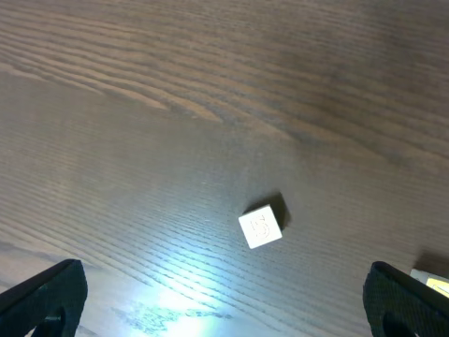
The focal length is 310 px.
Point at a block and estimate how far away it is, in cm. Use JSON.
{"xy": [260, 226], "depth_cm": 27.1}
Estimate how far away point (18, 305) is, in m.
0.066
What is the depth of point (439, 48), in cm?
28.5
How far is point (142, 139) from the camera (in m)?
0.329
